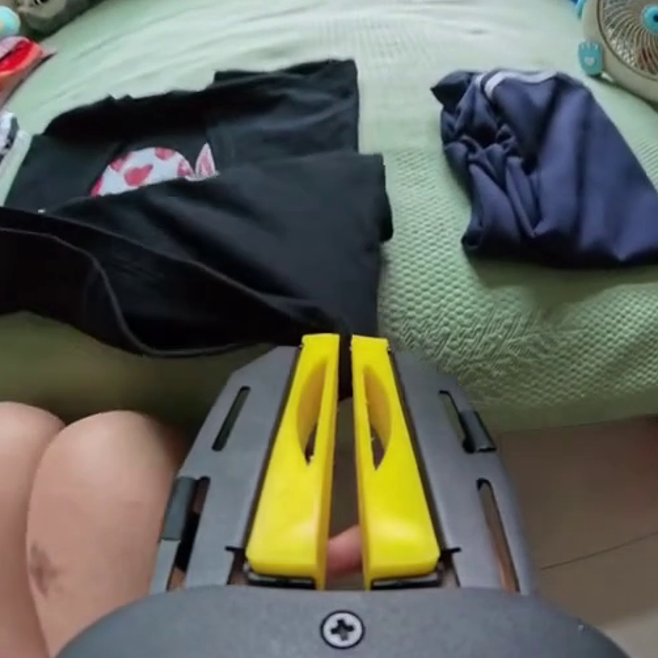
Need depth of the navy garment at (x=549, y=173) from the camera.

Maybe 32.6 cm.

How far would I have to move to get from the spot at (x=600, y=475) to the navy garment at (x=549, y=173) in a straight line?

Roughly 81.2 cm.

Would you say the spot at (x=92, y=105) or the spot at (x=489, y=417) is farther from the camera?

Looks like the spot at (x=92, y=105).

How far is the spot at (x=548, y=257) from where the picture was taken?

Close to 30.9 cm.

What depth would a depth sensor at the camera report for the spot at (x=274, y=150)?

Somewhere near 42.1 cm.

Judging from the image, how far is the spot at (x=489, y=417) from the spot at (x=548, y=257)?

~16.6 cm

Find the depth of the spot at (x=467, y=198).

36.8 cm.

